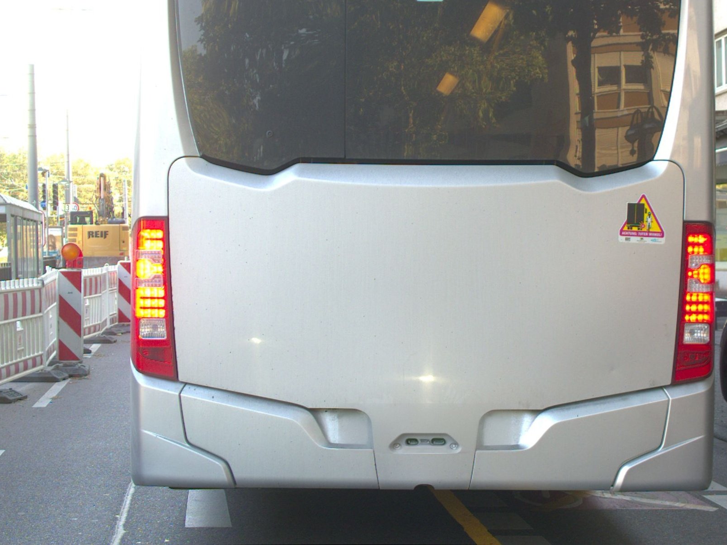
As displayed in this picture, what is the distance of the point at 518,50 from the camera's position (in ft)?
21.3

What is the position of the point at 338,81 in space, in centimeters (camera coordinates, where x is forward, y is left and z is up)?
(642, 10, 78)

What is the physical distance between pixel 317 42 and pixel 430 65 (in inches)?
18.7

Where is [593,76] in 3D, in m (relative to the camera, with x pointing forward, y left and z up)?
(6.47, -0.95, 0.81)

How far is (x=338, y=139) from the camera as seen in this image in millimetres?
6450

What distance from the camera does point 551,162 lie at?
6486mm

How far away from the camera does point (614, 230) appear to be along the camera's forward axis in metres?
6.49

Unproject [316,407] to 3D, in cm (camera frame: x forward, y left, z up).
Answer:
(649, 19, -56)

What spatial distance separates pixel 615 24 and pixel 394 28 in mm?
923

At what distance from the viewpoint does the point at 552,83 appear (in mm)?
6474

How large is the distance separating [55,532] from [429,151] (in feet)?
10.1

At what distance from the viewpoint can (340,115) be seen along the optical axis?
6.42 m

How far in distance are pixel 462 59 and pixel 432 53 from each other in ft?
0.44

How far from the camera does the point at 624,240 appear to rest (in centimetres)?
648

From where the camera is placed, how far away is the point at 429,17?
6472 millimetres

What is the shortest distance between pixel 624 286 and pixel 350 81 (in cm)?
142

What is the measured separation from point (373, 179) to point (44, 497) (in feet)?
12.1

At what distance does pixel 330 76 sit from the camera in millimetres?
6407
